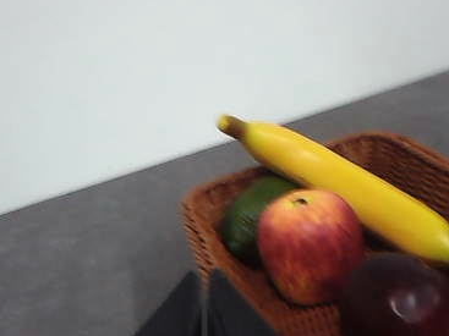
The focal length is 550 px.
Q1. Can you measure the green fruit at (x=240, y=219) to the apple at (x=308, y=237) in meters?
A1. 0.080

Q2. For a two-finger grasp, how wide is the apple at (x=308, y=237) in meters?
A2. 0.066

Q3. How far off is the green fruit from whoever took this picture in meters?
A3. 0.416

